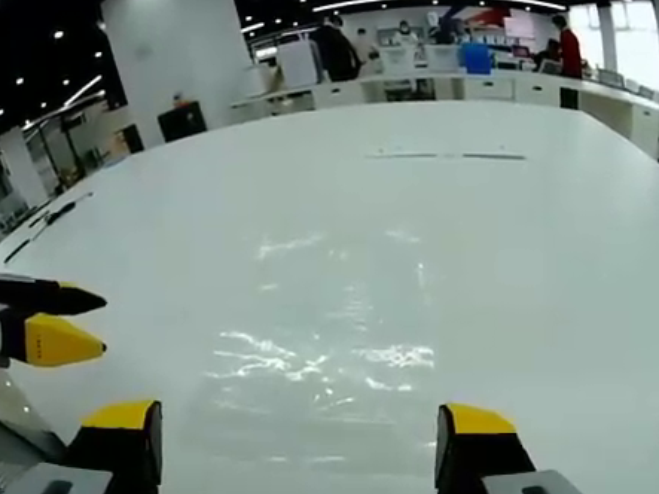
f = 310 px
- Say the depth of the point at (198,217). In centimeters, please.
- 46.2 cm.
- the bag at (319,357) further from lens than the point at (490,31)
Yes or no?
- No.
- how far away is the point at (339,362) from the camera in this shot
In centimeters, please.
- 20.7 cm.
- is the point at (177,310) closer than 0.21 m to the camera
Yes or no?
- No.
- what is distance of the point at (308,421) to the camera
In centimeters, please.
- 17.1 cm.
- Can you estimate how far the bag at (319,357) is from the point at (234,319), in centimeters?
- 9.0 cm.
